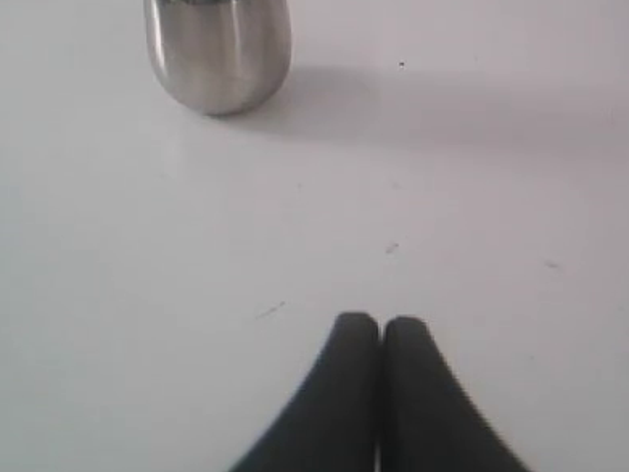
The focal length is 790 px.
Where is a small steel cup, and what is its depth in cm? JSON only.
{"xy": [216, 12], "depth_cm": 38.4}
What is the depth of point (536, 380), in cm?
30.5
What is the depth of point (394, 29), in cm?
51.7
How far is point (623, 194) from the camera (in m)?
0.40
